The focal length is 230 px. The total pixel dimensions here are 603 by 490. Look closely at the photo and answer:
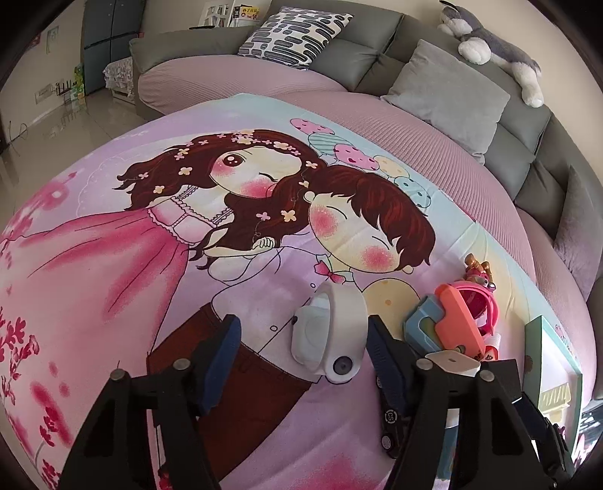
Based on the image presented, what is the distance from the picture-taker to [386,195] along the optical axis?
0.777 feet

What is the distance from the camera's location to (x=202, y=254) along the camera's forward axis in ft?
0.498

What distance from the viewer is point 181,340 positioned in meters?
0.116

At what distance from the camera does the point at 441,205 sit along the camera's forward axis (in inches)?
10.65

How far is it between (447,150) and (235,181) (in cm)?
54.3

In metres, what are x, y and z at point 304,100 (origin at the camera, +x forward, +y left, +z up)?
(0.422, -0.009, 0.351)

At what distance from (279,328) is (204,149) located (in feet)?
0.634

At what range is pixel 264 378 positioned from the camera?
118mm

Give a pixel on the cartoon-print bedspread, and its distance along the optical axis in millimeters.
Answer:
[112,264], 125 millimeters

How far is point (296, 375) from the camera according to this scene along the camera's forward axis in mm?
124

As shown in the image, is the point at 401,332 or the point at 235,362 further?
the point at 401,332

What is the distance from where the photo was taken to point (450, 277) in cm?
19.5

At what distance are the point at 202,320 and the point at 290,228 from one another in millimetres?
97

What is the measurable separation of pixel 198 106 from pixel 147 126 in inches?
3.73

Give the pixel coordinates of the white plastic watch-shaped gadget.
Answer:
(328, 333)

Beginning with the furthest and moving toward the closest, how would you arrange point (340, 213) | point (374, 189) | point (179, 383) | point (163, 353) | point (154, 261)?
point (374, 189)
point (340, 213)
point (154, 261)
point (163, 353)
point (179, 383)

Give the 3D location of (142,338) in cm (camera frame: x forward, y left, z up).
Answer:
(10.8, 9.4, -4.7)

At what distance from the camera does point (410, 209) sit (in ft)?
0.776

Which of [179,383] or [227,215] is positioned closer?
[179,383]
